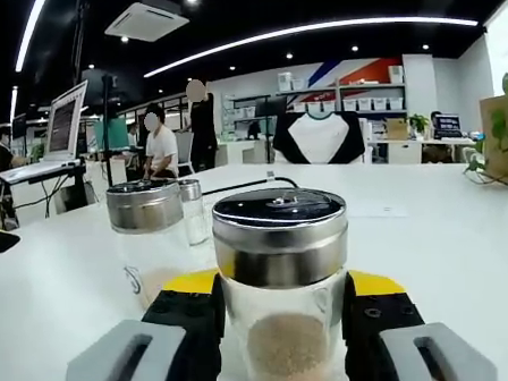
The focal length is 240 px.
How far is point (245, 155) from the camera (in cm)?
382.5
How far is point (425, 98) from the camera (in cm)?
418.9
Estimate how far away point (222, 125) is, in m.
5.92
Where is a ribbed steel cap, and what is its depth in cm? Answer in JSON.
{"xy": [279, 236], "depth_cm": 7.2}
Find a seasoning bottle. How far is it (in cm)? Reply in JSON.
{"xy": [191, 194], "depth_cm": 29.8}
